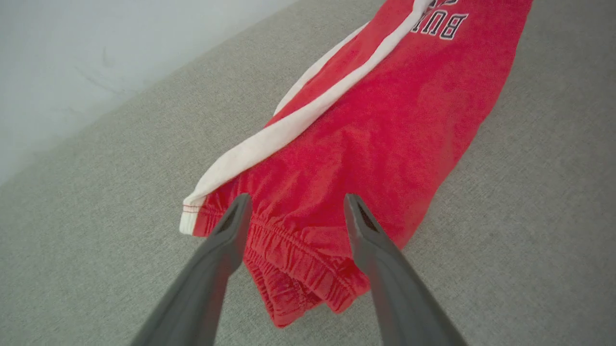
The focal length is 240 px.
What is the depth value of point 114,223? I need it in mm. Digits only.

207

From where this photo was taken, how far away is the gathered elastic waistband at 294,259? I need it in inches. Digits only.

5.7

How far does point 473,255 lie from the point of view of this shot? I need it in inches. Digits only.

6.4

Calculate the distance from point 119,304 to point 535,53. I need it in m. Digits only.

0.436

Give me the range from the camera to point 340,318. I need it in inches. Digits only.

6.1

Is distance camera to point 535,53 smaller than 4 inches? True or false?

false

